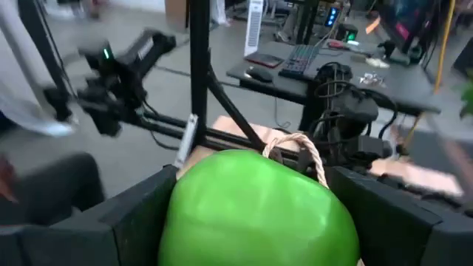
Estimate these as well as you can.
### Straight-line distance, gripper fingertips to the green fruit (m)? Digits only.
0.036

